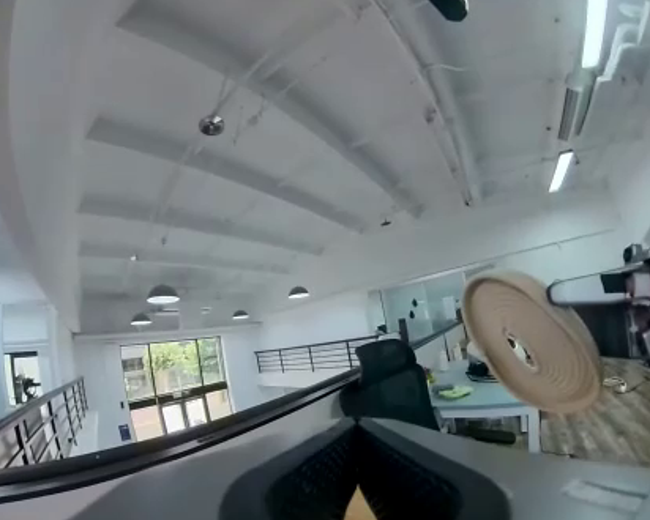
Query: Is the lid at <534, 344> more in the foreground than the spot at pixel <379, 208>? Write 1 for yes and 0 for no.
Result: 1
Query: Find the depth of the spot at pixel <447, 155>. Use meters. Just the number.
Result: 3.105
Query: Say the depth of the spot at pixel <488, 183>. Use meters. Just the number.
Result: 4.125
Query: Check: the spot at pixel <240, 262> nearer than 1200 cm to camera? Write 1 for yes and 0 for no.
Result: 1
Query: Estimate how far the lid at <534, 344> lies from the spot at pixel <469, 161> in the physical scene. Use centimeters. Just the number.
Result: 391.0
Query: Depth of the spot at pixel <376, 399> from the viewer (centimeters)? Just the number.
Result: 88.6
